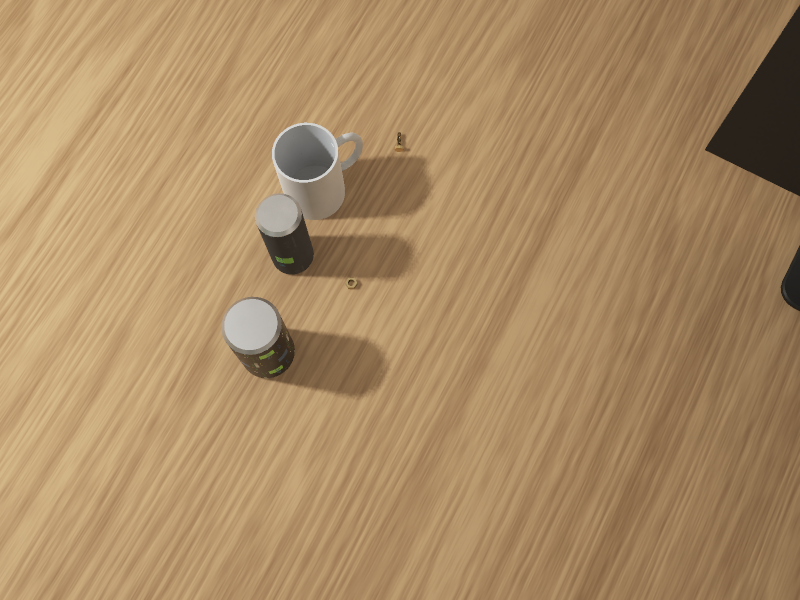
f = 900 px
**Question:** Give the depth of the can at column 258, row 337 relative to the camera. Give it in cm. Format: JSON
**Answer:** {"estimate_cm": 97.1}

**Question:** Calculate the distance from the mug at column 310, row 161 to the can at column 258, row 337. Give it in cm. Format: JSON
**Answer:** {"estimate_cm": 28.6}

**Question:** the depth at the mug at column 310, row 161, in cm? Format: JSON
**Answer:** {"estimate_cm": 115.2}

**Question:** Say the depth of the surface at column 462, row 477. Give it in cm. Format: JSON
**Answer:** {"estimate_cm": 104.3}

**Question:** Where along the depth axis is the surface at column 412, row 367, counting from the camera, in cm? Format: JSON
**Answer:** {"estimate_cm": 108.4}

**Question:** From this vantage point, how far off is the surface at column 179, row 303, in cm? Format: JSON
**Answer:** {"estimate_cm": 111.3}

